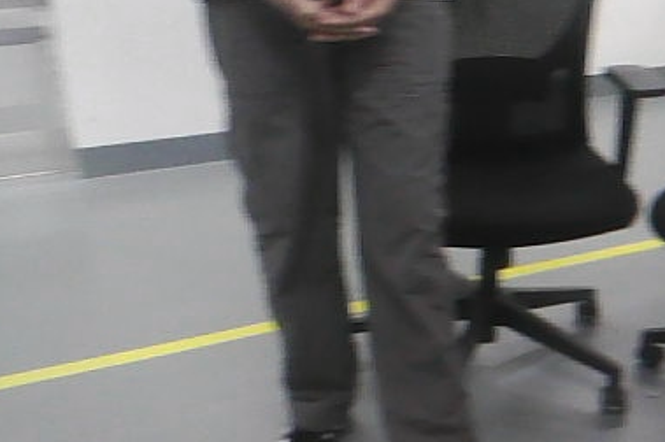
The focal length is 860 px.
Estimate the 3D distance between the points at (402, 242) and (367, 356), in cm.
30.9
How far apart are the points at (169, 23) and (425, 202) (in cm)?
229.4
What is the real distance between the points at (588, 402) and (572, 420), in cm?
7.3
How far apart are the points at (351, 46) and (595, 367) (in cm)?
88.2
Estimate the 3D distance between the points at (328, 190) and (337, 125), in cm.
11.2
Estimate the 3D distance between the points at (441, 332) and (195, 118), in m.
2.234
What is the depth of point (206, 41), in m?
3.262
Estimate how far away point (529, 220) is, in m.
1.482
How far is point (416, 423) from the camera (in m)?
1.390
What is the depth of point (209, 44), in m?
3.261
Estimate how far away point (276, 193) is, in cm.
136.3
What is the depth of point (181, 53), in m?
3.252
